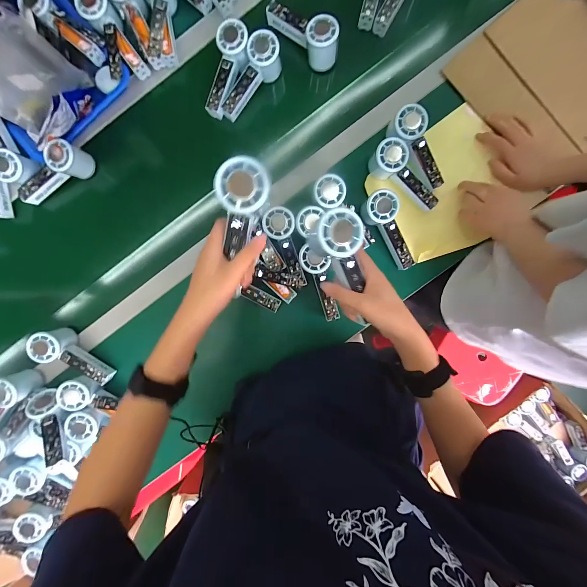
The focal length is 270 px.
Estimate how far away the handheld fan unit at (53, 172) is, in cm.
53.2
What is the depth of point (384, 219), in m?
0.483
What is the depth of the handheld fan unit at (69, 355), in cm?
54.3
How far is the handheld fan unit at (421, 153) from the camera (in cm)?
50.4
